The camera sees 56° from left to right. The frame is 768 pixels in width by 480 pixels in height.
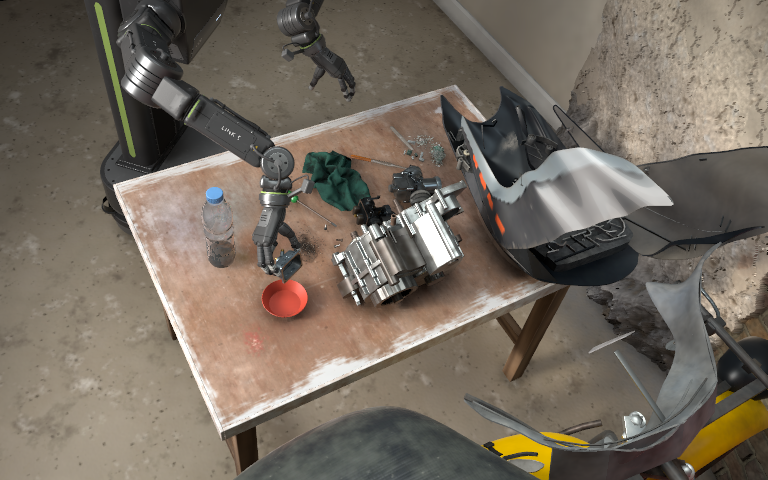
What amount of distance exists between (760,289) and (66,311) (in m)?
1.932

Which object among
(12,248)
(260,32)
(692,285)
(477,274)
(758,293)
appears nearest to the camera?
(692,285)

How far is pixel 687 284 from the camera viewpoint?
1.496 meters

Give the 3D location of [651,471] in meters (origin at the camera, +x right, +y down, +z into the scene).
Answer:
(0.492, 0.425, 1.322)

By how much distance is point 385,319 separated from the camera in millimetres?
1531

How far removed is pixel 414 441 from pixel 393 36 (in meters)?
2.405

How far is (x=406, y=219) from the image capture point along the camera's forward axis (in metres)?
1.485

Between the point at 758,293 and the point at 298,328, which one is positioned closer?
the point at 298,328

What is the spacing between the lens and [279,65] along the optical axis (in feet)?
9.763

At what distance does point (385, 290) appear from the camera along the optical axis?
145.5 centimetres

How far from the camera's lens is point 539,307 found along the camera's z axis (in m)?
1.886

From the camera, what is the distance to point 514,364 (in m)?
2.108

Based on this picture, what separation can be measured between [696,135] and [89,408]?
184.2 cm

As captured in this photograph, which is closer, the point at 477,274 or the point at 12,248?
the point at 477,274

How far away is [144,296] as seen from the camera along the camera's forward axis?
7.291 ft

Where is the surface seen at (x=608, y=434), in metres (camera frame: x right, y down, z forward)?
(0.442, 0.383, 1.418)

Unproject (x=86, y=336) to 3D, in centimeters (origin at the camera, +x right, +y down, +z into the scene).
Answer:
(-87.6, 28.4, 211.7)

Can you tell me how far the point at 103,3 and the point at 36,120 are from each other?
106.8cm

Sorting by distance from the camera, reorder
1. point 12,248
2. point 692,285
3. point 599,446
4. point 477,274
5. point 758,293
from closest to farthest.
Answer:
point 599,446
point 692,285
point 477,274
point 758,293
point 12,248

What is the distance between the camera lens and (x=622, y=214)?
53.21 inches

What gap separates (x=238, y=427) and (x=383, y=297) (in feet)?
1.233

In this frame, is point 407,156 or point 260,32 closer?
point 407,156

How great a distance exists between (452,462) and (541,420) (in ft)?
3.627
